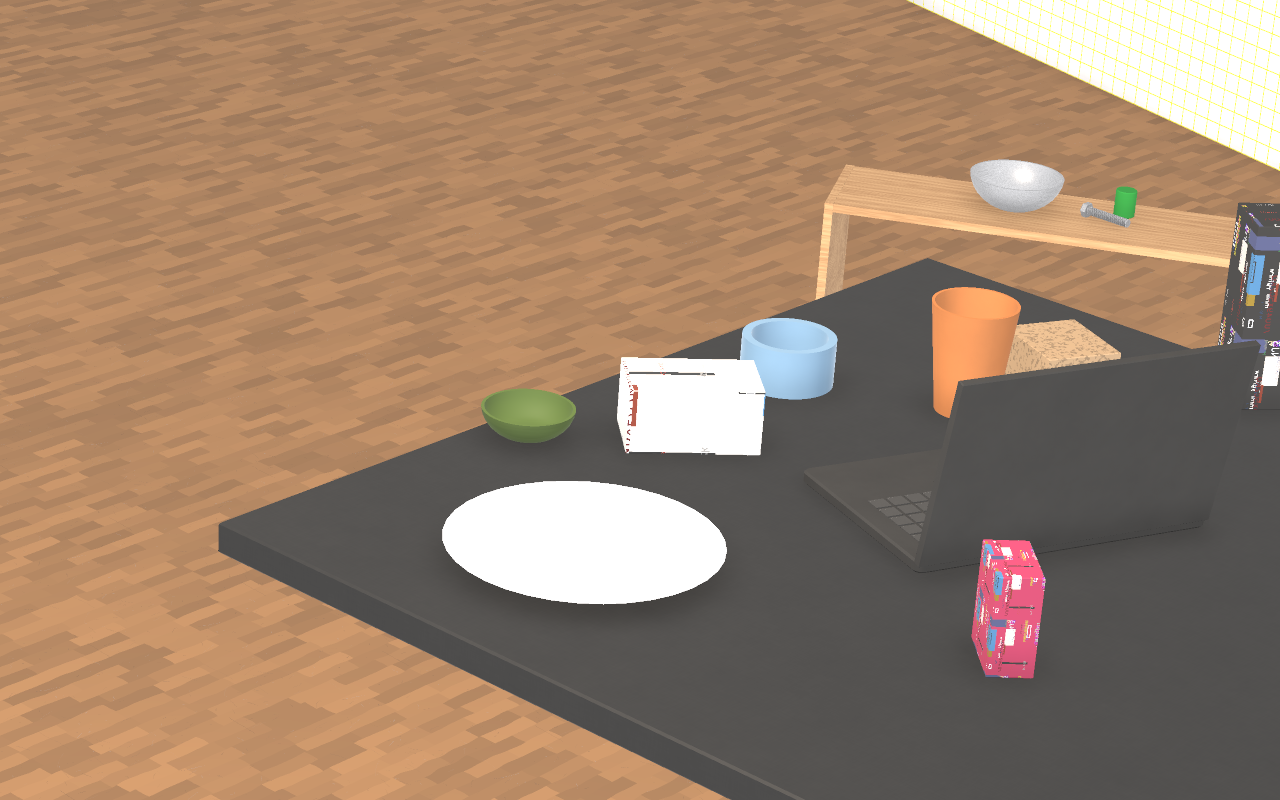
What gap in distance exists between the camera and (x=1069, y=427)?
112.46 inches

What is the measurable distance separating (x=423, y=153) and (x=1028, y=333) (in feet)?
11.333

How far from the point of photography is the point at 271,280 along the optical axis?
19.304ft

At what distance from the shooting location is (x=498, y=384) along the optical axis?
5516mm

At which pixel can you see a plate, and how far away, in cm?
(584, 542), 288.3 cm

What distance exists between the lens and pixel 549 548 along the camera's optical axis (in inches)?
112.87

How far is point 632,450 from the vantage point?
10.086 feet

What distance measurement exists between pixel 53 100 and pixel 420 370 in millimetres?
1541

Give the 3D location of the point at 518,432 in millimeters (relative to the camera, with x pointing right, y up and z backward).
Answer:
(-112, -30, -3054)

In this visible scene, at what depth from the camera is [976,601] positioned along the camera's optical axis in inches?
108.48

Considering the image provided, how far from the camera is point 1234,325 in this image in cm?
326.8

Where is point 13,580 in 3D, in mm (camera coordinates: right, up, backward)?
(-892, -257, -4731)

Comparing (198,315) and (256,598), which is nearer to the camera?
(256,598)

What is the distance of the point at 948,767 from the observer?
2.564 meters

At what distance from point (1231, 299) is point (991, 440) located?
554mm

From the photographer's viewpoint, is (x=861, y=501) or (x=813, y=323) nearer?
(x=861, y=501)

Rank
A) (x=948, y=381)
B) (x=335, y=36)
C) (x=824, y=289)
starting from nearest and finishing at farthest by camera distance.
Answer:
(x=948, y=381)
(x=824, y=289)
(x=335, y=36)

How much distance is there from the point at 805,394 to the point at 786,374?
2.9cm
